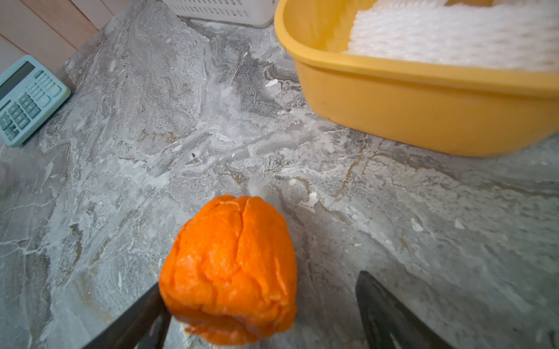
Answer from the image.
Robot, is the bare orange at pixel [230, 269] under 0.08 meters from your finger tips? yes
